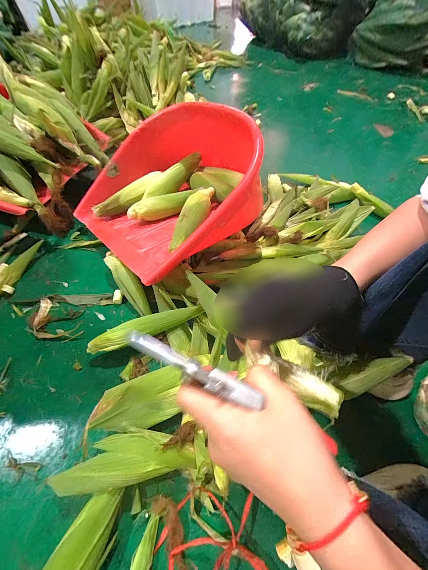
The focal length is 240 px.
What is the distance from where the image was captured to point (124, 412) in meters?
0.40

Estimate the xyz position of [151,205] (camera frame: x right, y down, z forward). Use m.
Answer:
(-0.173, -0.218, 0.656)

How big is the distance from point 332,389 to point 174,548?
0.35 metres

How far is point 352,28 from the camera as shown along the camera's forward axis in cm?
150.5

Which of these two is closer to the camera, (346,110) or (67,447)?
(67,447)

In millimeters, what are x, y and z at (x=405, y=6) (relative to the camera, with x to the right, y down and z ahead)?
(1049, -1528, 1309)

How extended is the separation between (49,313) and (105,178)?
0.42 metres

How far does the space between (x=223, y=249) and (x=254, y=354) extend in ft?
1.47

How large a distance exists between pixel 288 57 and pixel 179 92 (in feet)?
3.44

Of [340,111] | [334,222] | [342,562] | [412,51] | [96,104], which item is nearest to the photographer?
[342,562]

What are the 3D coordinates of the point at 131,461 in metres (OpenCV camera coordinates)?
(-0.123, 0.264, 0.357)

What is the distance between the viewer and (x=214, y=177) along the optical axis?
2.414ft

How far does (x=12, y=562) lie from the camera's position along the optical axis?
0.35 meters

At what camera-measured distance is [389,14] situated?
1.35m

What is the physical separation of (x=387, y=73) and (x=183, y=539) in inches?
87.73

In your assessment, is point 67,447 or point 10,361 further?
point 10,361

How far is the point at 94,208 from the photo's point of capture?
67.4 cm

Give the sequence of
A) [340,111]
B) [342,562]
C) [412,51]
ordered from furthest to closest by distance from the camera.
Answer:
[412,51]
[340,111]
[342,562]

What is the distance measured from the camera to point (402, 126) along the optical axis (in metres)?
1.09

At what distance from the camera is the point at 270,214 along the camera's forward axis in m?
0.71

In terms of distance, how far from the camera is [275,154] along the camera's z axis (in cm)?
103.3

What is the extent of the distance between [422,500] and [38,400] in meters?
0.61

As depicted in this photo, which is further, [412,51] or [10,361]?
[412,51]
